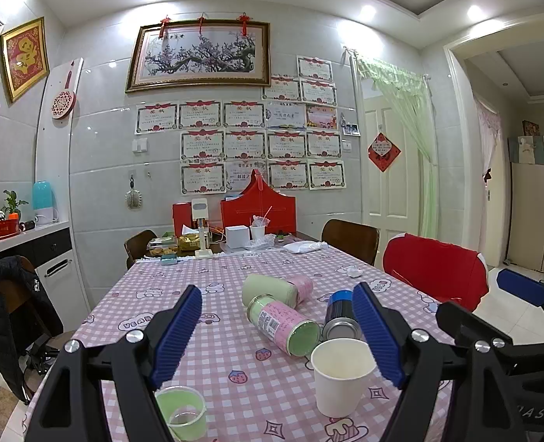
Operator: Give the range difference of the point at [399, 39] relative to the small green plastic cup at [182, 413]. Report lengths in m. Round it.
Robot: 1.4 metres
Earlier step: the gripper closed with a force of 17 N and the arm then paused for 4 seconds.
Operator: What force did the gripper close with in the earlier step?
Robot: The gripper closed with a force of 17 N.
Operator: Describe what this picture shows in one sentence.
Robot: A black and blue robot gripper reaches over a dining table with cups, a can and bottles on it, in a room with many certificates and a framed picture on the wall.
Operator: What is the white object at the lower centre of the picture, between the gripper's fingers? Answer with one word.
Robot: Cup
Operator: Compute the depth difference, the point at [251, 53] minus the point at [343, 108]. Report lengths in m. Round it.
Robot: -0.2 metres
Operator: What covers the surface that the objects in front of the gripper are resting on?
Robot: A checkered tablecloth
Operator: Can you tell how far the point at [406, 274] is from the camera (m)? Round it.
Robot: 0.8 metres
